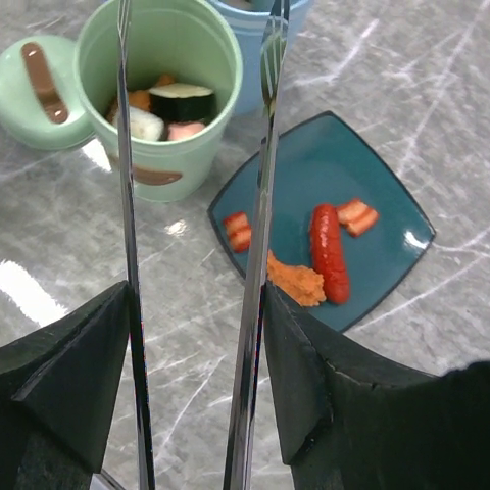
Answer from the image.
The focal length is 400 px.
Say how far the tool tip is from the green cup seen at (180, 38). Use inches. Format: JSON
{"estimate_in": 9.0}
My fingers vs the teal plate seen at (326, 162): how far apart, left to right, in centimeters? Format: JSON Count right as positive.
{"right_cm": 12.0}
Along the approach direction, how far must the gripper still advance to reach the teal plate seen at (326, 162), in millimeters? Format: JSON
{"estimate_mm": 238}
